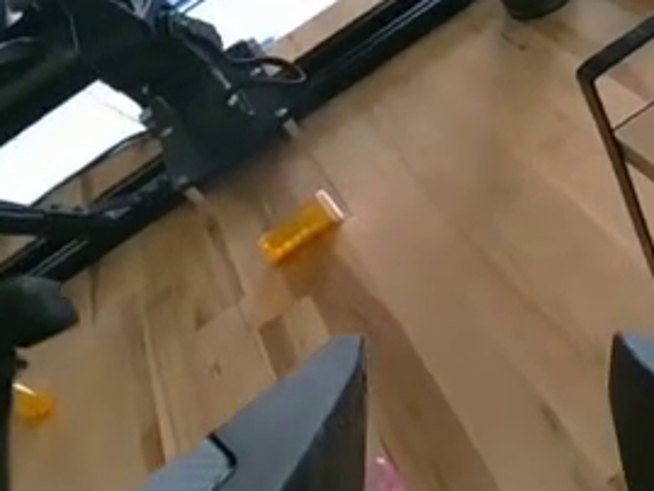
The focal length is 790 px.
What is the distance between the camera and pixel (567, 15)?
639 mm

Depth estimate for pixel (61, 178), please.
932 mm

how far away is pixel (492, 489) from the camera in this shot
390 mm

Depth to pixel (105, 302), please.
707 mm

Is pixel (66, 463) at less than 360 mm from the camera? Write 1 for yes and 0 for no.
0

For this image, determine the depth of pixel (20, 134).
1093 mm

how far pixel (567, 15) from pixel (66, 463)
519 mm

